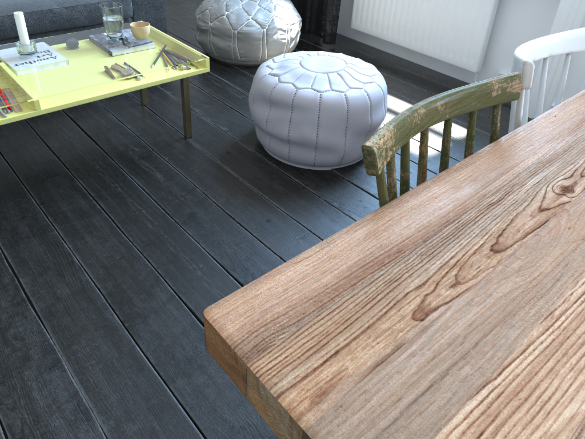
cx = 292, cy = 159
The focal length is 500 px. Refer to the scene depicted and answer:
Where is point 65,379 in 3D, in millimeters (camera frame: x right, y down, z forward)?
(-576, 558, 1275)

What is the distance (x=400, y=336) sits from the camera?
1.87ft

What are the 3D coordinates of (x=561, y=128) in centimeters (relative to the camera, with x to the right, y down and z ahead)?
(55, -6, 103)

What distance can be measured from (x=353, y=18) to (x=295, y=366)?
320 cm

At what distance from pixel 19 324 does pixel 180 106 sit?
1.42 meters

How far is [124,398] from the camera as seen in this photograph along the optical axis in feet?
4.08

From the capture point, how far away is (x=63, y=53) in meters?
10.8

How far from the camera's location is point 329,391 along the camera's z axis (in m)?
0.51

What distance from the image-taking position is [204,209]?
190cm

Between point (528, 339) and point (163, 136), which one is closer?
point (528, 339)

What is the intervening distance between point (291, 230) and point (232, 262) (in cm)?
26

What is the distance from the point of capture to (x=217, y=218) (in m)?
1.86

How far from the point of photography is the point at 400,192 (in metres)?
0.91

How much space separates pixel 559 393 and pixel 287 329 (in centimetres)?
29

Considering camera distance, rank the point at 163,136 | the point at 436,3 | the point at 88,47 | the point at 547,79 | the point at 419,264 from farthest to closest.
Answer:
the point at 88,47, the point at 436,3, the point at 547,79, the point at 163,136, the point at 419,264

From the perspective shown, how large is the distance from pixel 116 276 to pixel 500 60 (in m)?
2.35

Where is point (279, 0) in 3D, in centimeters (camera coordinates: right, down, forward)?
(-8, -100, 316)

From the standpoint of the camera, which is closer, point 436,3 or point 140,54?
point 436,3

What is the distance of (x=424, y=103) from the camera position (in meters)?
0.87

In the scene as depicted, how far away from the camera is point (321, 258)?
665 mm

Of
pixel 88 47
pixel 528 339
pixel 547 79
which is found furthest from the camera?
pixel 88 47

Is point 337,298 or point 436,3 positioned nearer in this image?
point 337,298

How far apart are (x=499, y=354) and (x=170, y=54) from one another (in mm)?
11279
